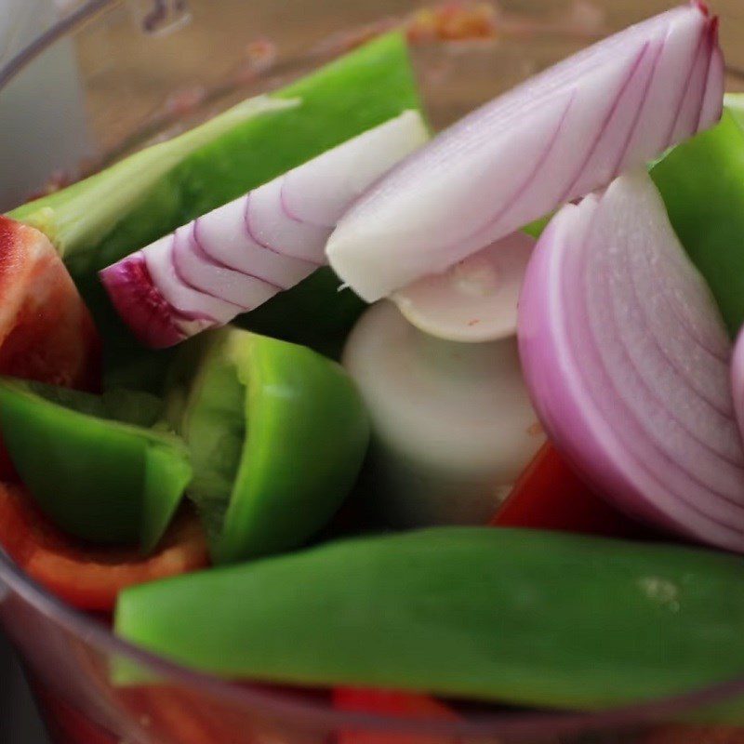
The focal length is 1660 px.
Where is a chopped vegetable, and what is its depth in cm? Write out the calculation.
Pixel: (223, 156)
Edge pixels: (53, 240), (410, 67)
Size in pixels = sqrt((410 - 53)^2 + (240 - 67)^2) = 397 px
Physical size: about 6.7 cm
Depth = focal length * physical size / size in pixels = 1660 * 6.7 / 397 = 28.0 cm
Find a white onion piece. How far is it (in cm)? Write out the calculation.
Pixel: (251, 242)
Edge pixels: (128, 323), (424, 127)
Size in pixels = sqrt((424 - 128)^2 + (323 - 127)^2) = 355 px
Physical size: about 5.5 cm
Depth = focal length * physical size / size in pixels = 1660 * 5.5 / 355 = 25.7 cm
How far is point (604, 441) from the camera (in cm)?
23.1
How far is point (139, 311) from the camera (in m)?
0.263
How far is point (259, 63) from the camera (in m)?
0.358
